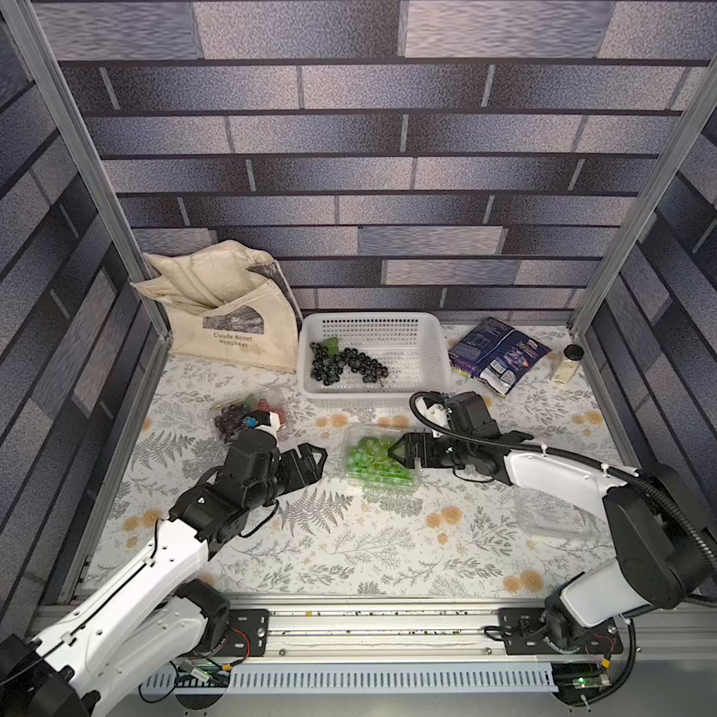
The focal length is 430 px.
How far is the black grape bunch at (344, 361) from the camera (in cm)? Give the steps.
True span ≈ 17.8 cm
Edge pixels: (310, 361), (378, 361)
Span in pixels = 378 − 310 = 68 px
Distance = focal length × true span / span in pixels = 430 × 17.8 / 68 = 112.6 cm
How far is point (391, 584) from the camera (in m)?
0.811
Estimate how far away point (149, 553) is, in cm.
50.7
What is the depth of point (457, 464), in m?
0.785
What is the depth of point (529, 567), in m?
0.830
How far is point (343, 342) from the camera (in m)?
1.157
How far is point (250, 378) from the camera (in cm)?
112.1
